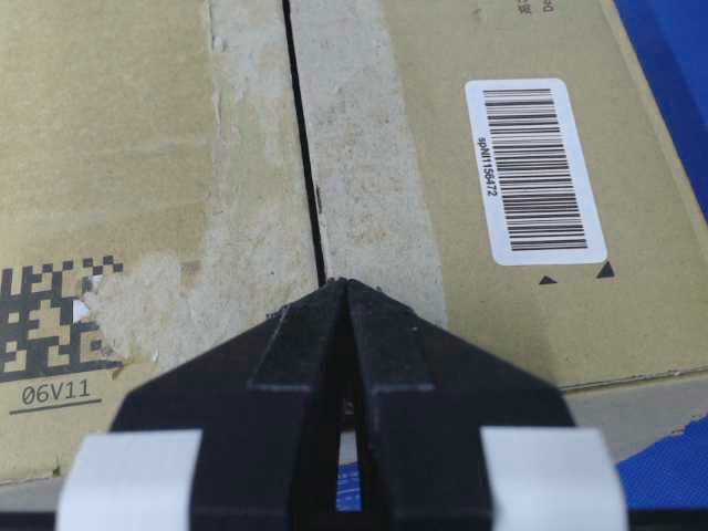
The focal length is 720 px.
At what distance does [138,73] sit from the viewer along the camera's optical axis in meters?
0.197

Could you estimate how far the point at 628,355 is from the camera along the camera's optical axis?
0.523 ft

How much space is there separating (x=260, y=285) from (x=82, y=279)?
42mm

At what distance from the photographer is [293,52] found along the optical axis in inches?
7.90

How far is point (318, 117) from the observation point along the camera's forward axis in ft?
0.618

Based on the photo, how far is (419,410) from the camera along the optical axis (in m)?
0.091

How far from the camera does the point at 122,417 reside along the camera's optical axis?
0.295 ft

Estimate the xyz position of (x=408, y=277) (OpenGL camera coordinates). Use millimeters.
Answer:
(14, 0, -169)

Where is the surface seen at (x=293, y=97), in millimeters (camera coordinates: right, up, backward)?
(-15, 48, -194)

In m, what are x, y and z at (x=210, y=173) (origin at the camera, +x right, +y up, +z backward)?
(-0.035, 0.026, -0.184)

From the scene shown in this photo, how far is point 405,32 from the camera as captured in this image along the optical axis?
202 mm

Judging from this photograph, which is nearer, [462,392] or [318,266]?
[462,392]

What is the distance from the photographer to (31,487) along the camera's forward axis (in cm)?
15.2

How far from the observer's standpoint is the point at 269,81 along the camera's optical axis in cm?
19.6

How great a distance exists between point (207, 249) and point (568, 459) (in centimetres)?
11.4

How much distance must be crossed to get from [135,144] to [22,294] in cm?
4.8

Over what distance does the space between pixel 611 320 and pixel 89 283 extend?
4.78 inches

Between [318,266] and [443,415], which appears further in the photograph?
[318,266]

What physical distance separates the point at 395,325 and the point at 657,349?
0.071m

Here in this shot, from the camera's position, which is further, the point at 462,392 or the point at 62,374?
the point at 62,374
